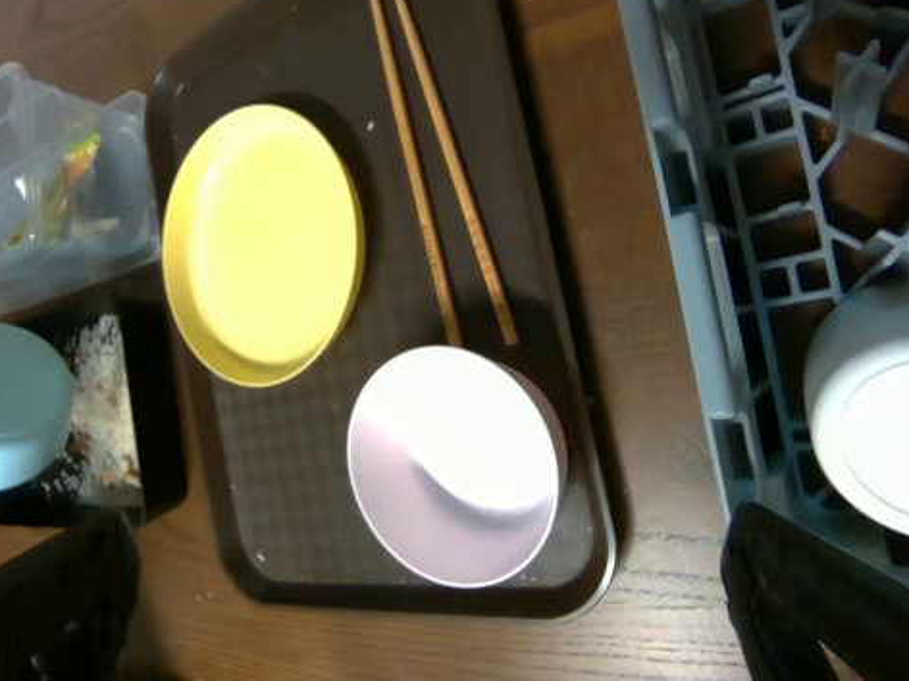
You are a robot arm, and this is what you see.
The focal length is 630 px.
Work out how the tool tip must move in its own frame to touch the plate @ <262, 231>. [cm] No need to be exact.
left by 11 cm, down by 5 cm, forward by 35 cm

